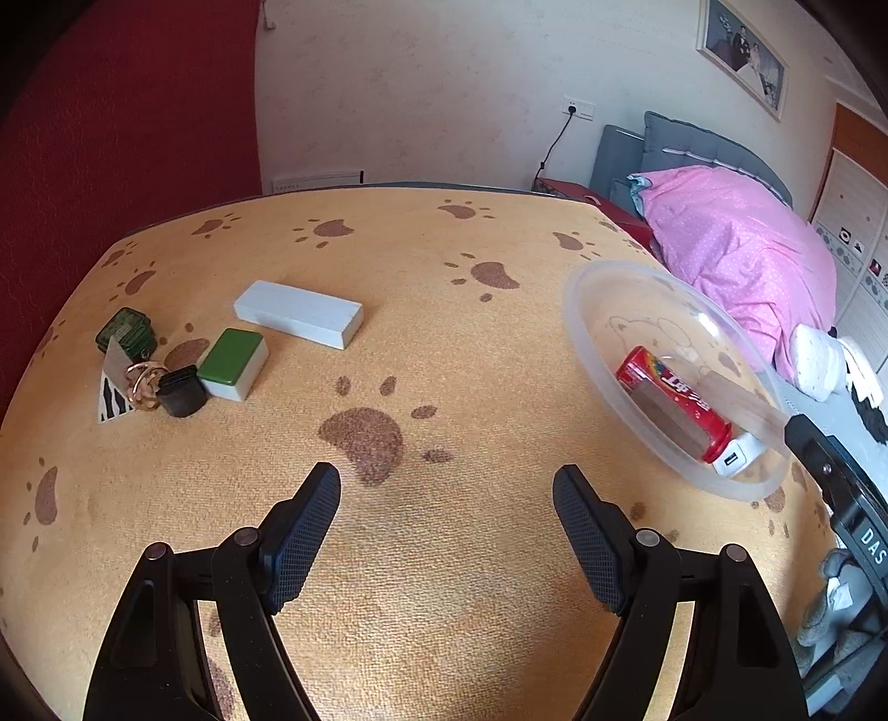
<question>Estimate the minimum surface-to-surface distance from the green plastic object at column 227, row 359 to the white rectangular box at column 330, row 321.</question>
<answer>21 millimetres.</answer>
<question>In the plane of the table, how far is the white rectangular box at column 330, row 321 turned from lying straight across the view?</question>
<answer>16 deg.</answer>
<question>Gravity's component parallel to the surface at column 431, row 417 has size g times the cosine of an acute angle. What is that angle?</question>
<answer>90 deg.</answer>
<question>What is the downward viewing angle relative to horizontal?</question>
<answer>47 deg.</answer>
